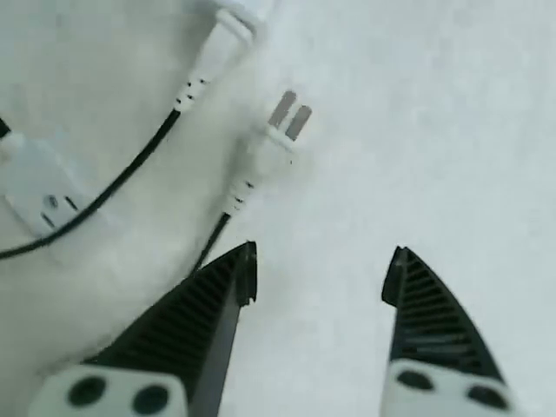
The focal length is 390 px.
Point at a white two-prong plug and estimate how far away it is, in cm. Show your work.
Pixel: (271, 148)
Edges: (225, 212), (305, 105)
Apparent span = sqrt((305 - 225)^2 + (212 - 105)^2) = 134 px
Actual span: about 5.8 cm
Depth = focal length * actual span / apparent span = 390 * 5.8 / 134 = 16.9 cm
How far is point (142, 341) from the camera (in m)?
0.088
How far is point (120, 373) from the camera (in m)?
0.077
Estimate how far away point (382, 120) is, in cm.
16.7
